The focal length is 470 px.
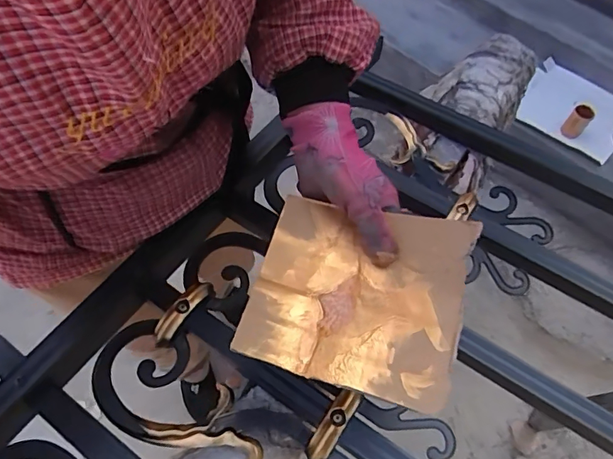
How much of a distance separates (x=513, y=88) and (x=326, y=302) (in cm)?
49.0

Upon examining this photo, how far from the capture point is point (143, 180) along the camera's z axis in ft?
1.377

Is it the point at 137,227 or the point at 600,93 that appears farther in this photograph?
the point at 600,93

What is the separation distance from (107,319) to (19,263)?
4.03 inches

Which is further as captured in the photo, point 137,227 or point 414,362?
point 137,227

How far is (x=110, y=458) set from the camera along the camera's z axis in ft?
1.315

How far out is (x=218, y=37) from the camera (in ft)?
0.993

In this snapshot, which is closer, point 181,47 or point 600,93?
point 181,47

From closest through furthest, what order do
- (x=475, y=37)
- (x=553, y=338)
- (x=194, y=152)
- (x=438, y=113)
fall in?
(x=194, y=152) → (x=438, y=113) → (x=553, y=338) → (x=475, y=37)

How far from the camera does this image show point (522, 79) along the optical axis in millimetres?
681

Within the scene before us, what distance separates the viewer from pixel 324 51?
1.185ft

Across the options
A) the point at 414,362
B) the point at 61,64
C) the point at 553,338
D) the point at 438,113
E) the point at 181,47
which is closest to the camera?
the point at 61,64

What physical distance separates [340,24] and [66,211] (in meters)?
0.279

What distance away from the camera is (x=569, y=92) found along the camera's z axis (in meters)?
1.331

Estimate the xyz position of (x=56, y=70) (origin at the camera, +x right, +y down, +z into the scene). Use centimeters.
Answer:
(-12.9, -8.2, 24.1)

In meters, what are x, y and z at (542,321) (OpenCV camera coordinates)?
(0.612, 0.240, 1.232)

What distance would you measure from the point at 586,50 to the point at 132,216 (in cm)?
145.6

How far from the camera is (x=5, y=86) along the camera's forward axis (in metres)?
0.232

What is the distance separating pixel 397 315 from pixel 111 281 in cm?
29.6

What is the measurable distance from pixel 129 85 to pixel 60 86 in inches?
1.45

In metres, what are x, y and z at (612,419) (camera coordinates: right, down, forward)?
(0.269, 0.167, 0.420)

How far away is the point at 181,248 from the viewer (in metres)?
0.518

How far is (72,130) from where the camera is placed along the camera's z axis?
0.271 metres
